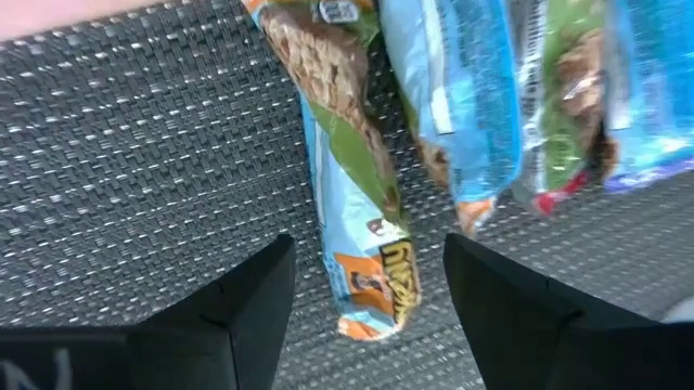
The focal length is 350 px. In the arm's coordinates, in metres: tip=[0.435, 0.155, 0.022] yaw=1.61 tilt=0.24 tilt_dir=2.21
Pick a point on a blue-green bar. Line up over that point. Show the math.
Blue-green bar: at (352, 195)
Spot straight below the gripper: (375, 249)
Gap right in the image: about -0.008 m
Gap up in the image: about 0.018 m
Image right, in the arm's axes = (cos(yaw), sin(yaw)) = (cos(1.61), sin(1.61)) = (-0.039, 0.999)
Image up, in the arm's axes = (-sin(yaw), cos(yaw)) = (-0.999, -0.039)
Move = gap right * image right + gap up * image up = -0.008 * (-0.039, 0.999) + 0.018 * (-0.999, -0.039) = (-0.018, -0.009) m
New position = tip + move = (0.435, 0.155) + (-0.018, -0.009) = (0.417, 0.146) m
Length of the move = sqrt((-0.018)^2 + (-0.009)^2) = 0.02012 m
Lined up before the move (within 0.02 m)? 0.02012 >= 0.02, so no
